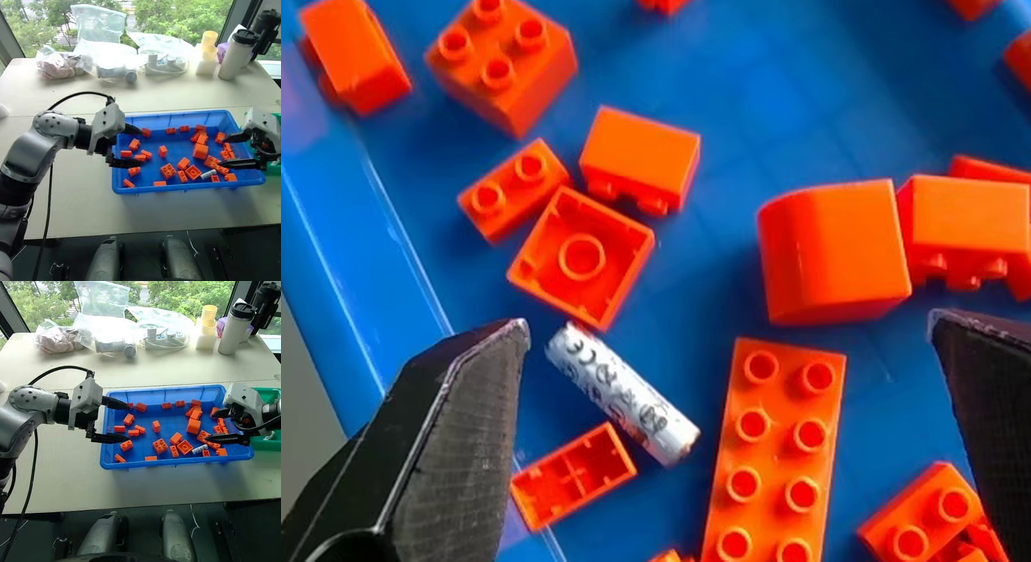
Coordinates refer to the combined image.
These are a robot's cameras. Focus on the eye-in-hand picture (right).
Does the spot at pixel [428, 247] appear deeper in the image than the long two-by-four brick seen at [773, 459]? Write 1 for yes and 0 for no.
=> 1
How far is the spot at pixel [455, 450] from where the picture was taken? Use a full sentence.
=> The distance from the camera to the spot at pixel [455, 450] is 7.2 centimeters.
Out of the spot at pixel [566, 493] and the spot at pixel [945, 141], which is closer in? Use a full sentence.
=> Looking at the spot at pixel [566, 493] and the spot at pixel [945, 141], what sits nearer the lens is the spot at pixel [566, 493].
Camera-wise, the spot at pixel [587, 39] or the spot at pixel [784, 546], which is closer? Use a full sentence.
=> Looking at the spot at pixel [587, 39] and the spot at pixel [784, 546], what sits nearer the lens is the spot at pixel [784, 546].
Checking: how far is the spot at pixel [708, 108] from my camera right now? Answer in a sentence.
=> The distance from the camera to the spot at pixel [708, 108] comes out to 19.8 centimeters.
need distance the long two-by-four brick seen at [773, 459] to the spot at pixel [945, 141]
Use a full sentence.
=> As the crow flies, the long two-by-four brick seen at [773, 459] to the spot at pixel [945, 141] is 10.9 centimeters.
